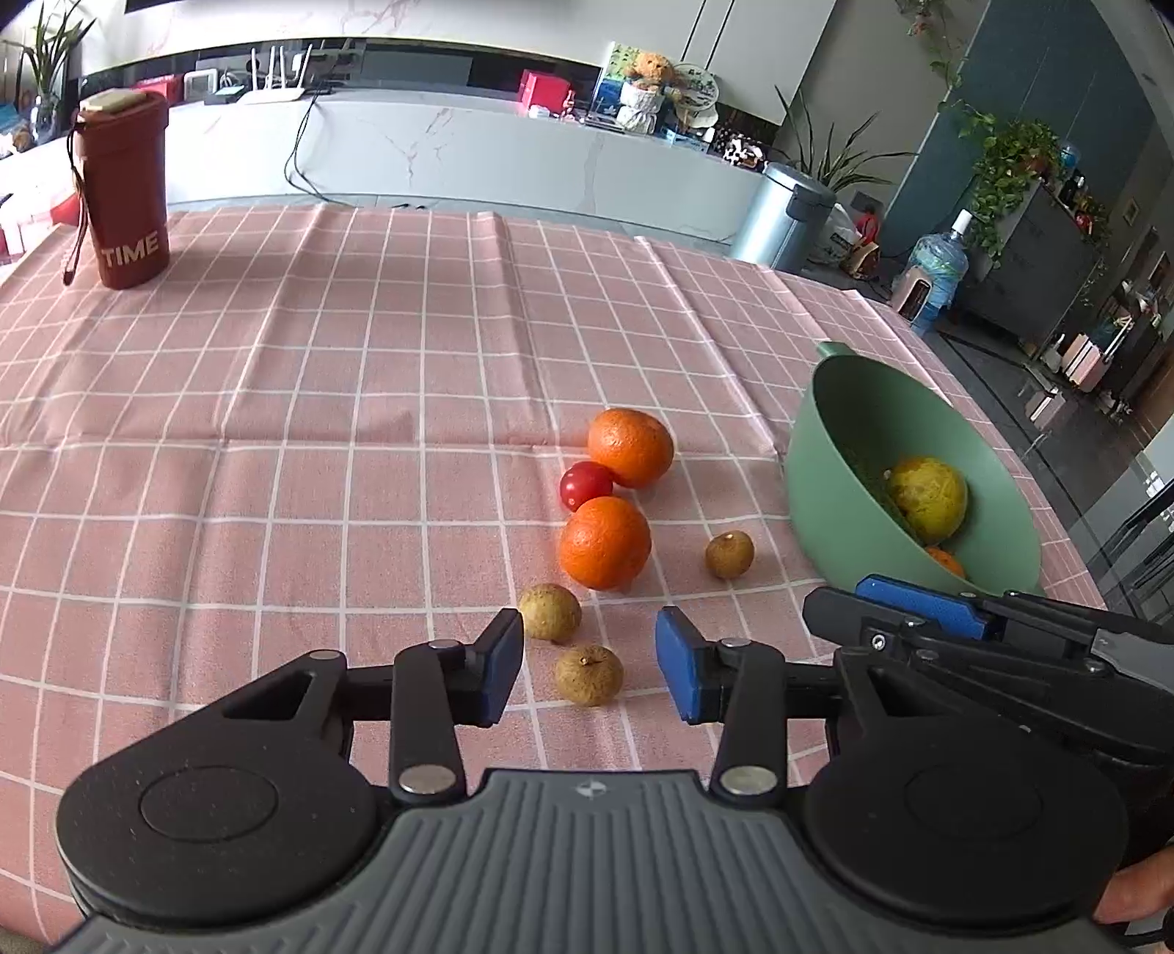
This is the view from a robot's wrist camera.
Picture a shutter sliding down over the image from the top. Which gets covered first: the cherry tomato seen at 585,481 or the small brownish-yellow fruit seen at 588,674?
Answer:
the cherry tomato
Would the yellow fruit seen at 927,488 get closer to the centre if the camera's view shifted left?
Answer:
no
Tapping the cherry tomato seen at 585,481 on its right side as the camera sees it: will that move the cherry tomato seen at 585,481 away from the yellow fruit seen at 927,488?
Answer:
yes
